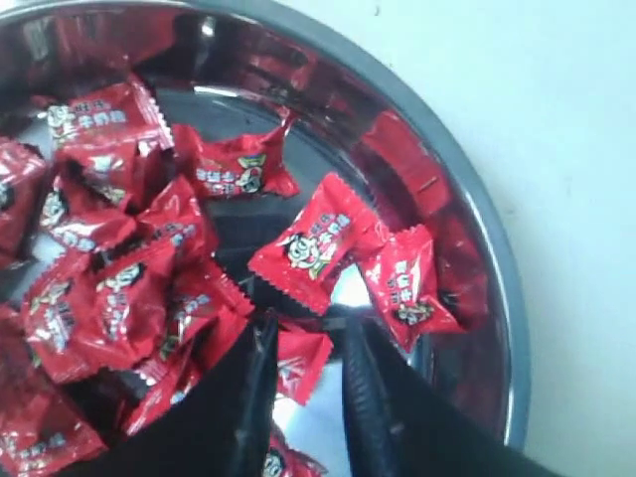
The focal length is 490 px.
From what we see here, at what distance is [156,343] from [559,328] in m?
0.149

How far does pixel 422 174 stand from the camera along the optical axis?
164 mm

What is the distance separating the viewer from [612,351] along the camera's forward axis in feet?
0.635

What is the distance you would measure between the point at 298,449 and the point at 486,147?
13.3 centimetres

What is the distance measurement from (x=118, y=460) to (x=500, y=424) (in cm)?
12.7

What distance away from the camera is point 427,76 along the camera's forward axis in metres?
0.190

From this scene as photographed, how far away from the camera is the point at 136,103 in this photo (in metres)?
0.168

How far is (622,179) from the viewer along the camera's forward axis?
0.644 feet

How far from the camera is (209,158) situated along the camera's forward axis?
0.535 ft

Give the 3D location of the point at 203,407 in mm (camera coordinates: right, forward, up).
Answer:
(-17, 75, -29)

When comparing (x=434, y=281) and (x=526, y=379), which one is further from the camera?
(x=434, y=281)

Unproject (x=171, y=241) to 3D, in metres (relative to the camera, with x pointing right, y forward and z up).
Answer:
(-0.047, 0.159, -0.008)

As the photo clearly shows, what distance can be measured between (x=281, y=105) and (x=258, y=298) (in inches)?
2.79

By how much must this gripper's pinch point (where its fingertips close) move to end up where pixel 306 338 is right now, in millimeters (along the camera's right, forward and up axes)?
(-3, 46, -9)

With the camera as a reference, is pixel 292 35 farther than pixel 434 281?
No

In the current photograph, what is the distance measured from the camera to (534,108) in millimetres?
194

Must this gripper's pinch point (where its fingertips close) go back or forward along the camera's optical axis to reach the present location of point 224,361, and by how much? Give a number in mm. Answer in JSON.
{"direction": "back", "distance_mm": 30}

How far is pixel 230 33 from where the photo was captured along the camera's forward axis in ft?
0.501

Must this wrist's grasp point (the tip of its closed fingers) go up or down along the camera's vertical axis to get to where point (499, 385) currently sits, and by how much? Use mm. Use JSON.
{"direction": "down", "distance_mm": 21}

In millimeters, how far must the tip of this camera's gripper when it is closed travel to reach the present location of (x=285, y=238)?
56

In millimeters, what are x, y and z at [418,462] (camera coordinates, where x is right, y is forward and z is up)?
(13, 62, -31)

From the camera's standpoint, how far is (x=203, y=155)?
16.3 cm

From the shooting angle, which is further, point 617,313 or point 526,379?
point 617,313

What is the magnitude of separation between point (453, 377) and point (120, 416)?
11.3 cm

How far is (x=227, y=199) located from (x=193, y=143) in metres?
0.023
